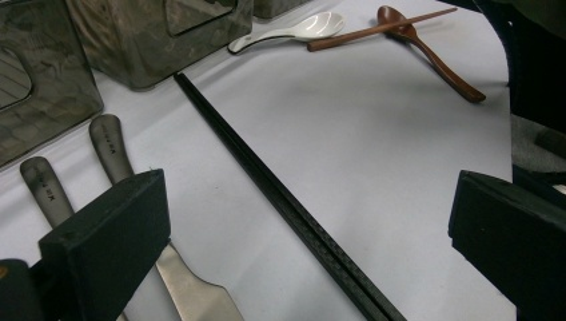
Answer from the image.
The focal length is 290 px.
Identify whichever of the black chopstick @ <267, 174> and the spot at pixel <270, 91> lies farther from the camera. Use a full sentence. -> Out of the black chopstick @ <267, 174> and the spot at pixel <270, 91>, the one further from the camera is the spot at pixel <270, 91>.
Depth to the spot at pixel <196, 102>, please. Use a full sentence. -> The spot at pixel <196, 102> has a depth from the camera of 8.5 inches.
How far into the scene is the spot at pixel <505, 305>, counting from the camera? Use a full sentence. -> The estimated depth of the spot at pixel <505, 305> from the camera is 5.7 inches.
